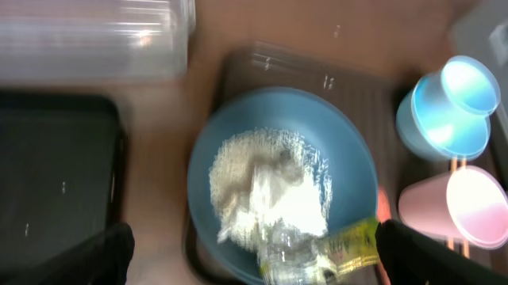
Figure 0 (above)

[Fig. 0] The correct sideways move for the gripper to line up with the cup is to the right.
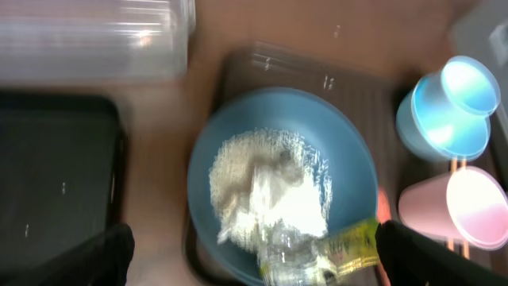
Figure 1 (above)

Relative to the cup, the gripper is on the left.
